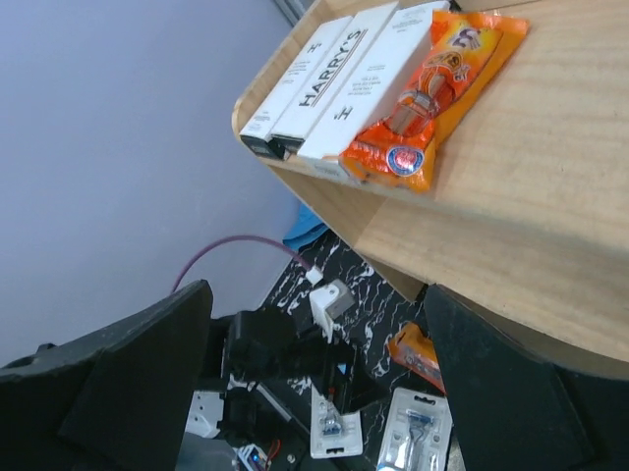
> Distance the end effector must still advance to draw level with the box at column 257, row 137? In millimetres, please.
247 millimetres
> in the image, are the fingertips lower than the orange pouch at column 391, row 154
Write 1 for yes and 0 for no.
1
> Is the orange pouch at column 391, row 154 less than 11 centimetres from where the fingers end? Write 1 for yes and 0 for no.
0
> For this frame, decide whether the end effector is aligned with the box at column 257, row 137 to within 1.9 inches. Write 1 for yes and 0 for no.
0
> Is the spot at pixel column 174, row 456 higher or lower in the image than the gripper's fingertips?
lower
